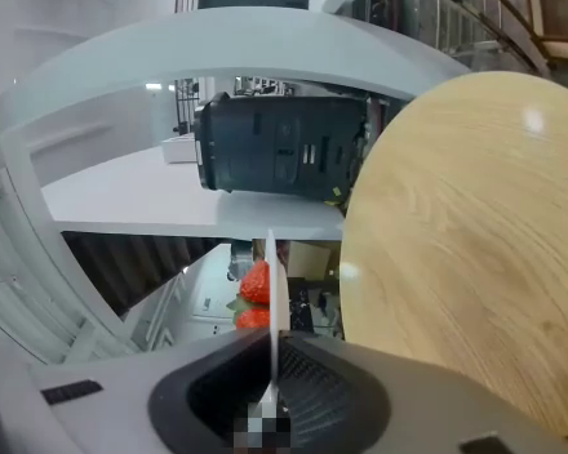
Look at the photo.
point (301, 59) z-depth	49 cm
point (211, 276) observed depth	377 cm
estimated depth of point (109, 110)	299 cm
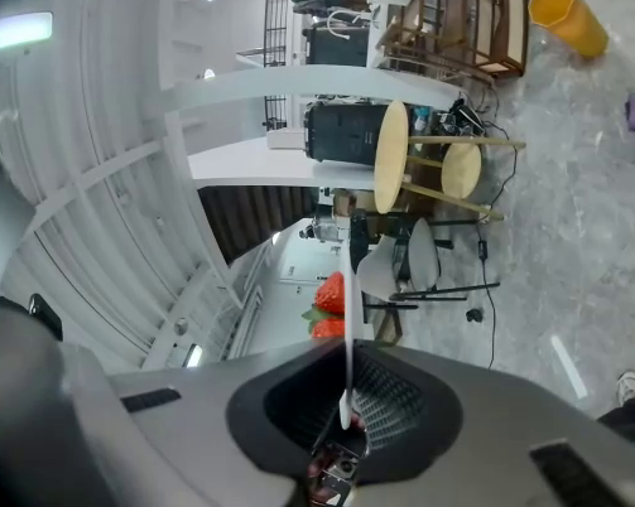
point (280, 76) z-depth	99 cm
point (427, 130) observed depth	108 cm
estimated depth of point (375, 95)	100 cm
